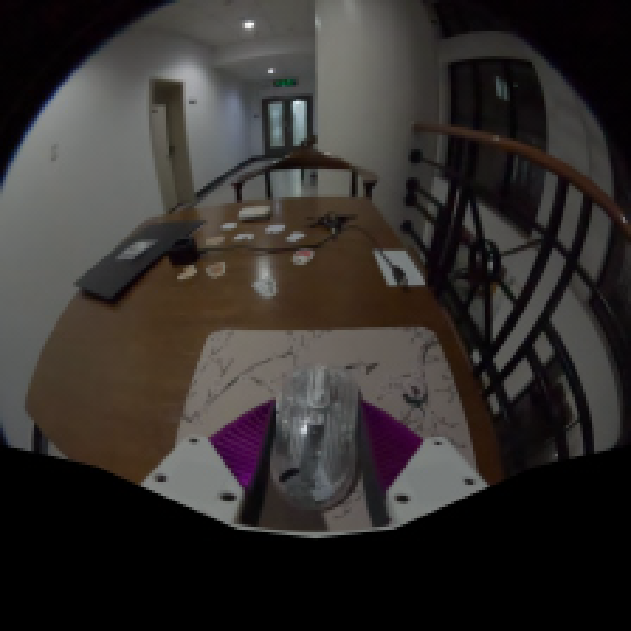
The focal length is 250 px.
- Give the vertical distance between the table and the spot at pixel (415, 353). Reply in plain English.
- Measured up from the table, the spot at pixel (415, 353) is at 0.0 centimetres.
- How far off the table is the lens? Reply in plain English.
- The lens's height over the table is 20.1 centimetres.
